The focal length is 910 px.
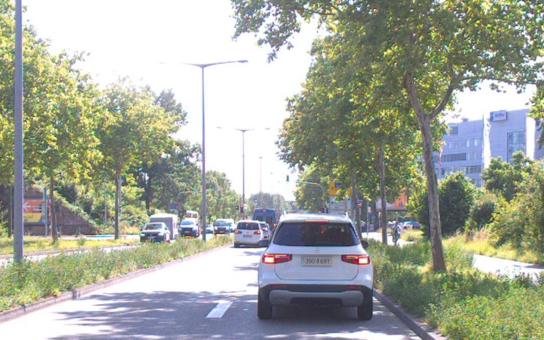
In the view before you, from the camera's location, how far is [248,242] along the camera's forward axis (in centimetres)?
5560

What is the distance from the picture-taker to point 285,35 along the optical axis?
2474cm

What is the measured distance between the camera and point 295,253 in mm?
13513

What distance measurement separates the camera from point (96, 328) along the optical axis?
1285 centimetres

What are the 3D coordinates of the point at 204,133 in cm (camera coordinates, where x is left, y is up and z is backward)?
(382, 197, -5214)

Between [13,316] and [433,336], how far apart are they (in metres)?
6.60

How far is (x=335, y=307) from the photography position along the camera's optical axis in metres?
14.0

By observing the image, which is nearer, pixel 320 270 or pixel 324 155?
pixel 320 270

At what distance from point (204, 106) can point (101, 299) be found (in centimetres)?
3485

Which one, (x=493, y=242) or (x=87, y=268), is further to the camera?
(x=493, y=242)

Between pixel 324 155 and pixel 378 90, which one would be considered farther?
pixel 324 155

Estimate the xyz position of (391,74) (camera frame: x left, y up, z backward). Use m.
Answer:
(-3.18, 2.42, -24.27)

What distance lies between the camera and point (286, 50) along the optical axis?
81.8ft

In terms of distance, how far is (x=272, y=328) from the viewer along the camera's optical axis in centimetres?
1300

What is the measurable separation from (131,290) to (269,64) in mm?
7640

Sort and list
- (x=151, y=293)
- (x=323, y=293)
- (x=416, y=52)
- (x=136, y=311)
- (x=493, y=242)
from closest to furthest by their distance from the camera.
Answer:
(x=323, y=293)
(x=136, y=311)
(x=151, y=293)
(x=416, y=52)
(x=493, y=242)

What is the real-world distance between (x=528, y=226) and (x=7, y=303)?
1274 inches

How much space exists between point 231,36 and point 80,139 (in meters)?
27.4

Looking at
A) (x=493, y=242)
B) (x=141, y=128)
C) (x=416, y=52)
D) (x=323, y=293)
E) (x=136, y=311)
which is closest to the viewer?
(x=323, y=293)

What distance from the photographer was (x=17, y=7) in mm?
17687

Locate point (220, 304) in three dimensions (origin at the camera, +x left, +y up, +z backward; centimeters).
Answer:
(95, -239, -1684)

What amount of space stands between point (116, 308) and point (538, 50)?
13.7 m

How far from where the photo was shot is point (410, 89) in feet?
80.4
